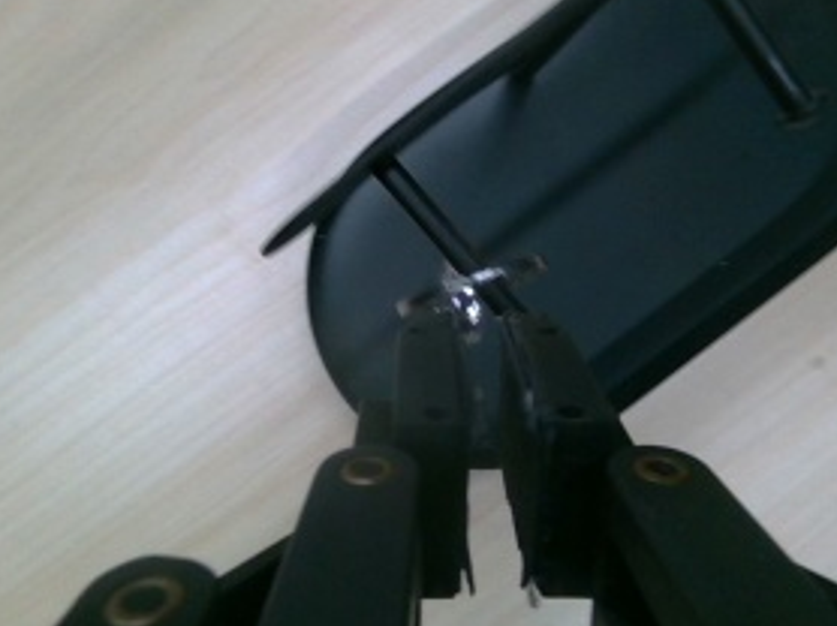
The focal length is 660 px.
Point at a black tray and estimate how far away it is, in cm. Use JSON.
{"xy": [624, 167], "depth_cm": 29.8}
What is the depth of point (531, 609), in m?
0.31
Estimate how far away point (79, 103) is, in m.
0.28
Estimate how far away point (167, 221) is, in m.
0.29
